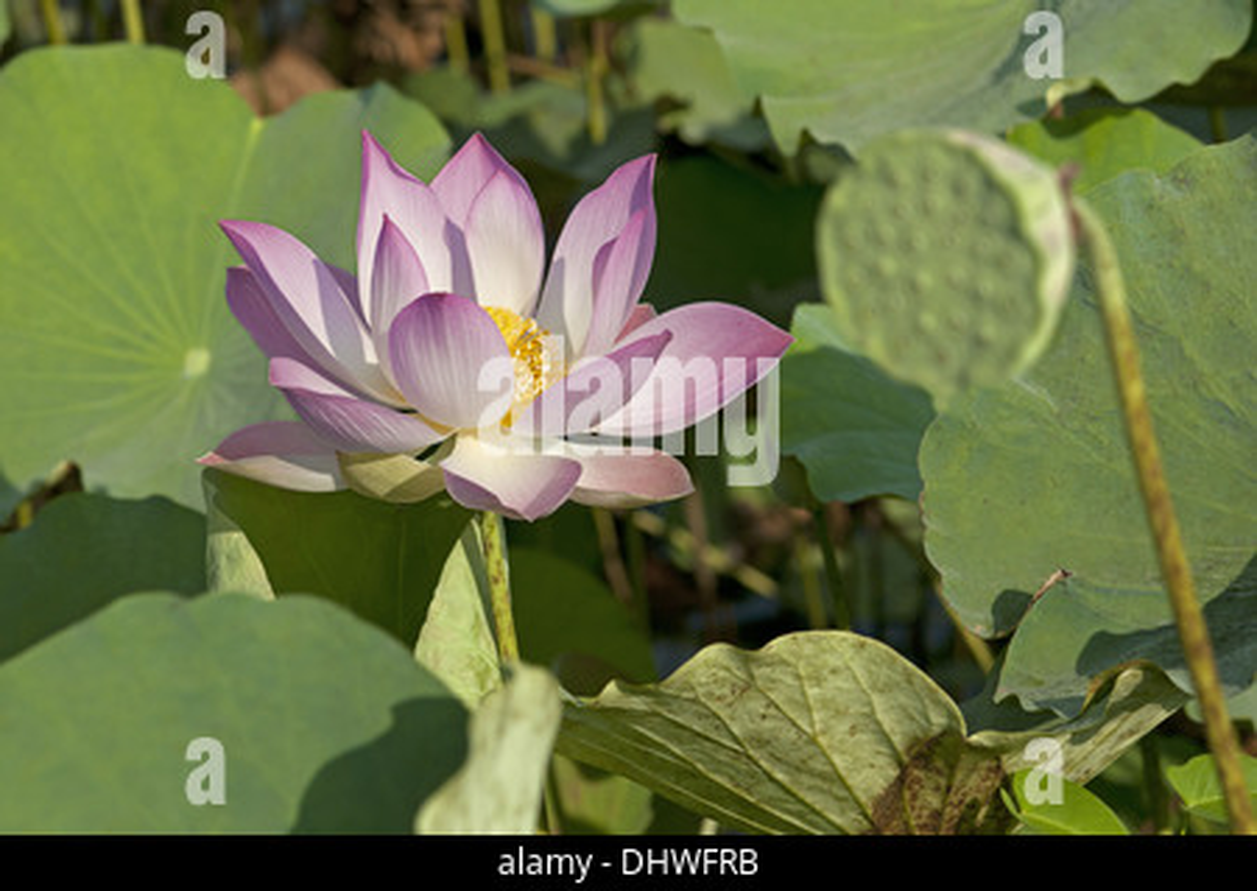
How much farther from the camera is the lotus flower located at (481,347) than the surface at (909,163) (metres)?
0.232 m.
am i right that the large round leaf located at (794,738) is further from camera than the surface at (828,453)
Nope.
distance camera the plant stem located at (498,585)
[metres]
0.981 m.
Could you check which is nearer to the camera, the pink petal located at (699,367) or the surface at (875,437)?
The pink petal located at (699,367).
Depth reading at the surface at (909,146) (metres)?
0.687 m.
